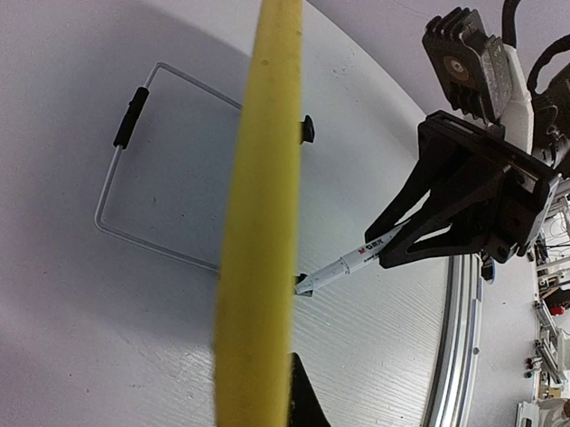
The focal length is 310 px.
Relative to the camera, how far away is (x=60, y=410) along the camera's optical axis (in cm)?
12.7

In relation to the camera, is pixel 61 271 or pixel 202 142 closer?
pixel 61 271

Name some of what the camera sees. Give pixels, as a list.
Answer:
- wire stand (132, 118)

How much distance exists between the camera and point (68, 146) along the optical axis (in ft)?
0.60

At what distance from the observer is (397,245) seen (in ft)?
0.51

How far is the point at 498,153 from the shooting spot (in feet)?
0.49

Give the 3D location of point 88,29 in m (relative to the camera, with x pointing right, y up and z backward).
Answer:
(-0.190, 0.179, -0.219)

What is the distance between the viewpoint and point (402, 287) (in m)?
0.34

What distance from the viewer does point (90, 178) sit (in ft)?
0.62

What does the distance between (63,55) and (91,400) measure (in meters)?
0.27

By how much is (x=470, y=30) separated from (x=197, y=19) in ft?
1.01

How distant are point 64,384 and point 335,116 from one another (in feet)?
1.26

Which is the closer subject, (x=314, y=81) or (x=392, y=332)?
(x=392, y=332)

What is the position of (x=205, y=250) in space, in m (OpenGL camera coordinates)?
(-0.059, -0.028, -0.222)

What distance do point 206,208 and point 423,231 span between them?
6.19 inches

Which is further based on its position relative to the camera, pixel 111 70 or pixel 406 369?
pixel 406 369

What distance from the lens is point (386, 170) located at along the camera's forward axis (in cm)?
39.5

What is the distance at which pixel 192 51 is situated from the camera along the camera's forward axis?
280 mm
